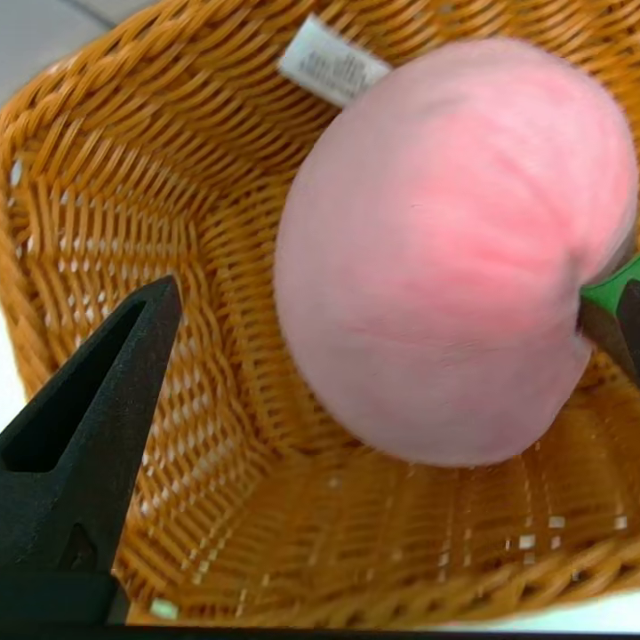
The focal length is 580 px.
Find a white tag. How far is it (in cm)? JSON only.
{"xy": [336, 69], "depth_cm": 20.5}
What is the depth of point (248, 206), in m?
0.264
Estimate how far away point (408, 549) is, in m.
0.179
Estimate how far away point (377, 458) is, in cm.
23.3
